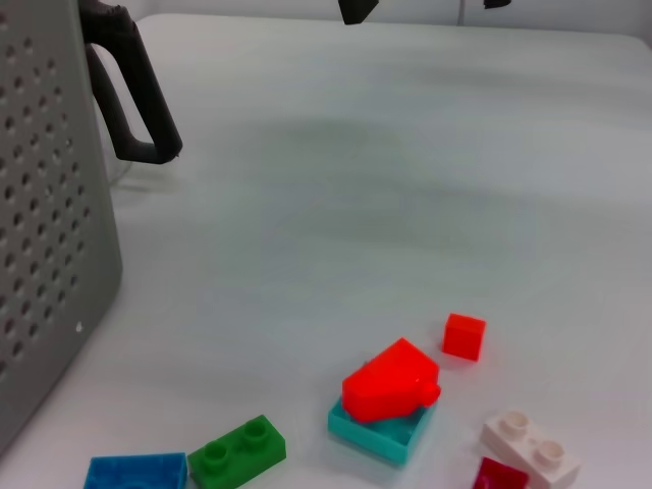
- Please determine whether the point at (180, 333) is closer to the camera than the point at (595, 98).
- yes
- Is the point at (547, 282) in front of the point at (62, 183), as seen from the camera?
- no
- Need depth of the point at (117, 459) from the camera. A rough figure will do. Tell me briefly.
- About 0.21m.
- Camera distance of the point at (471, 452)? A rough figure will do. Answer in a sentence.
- It's about 0.23m away.
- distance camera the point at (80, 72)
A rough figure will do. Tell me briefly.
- About 0.24m from the camera.
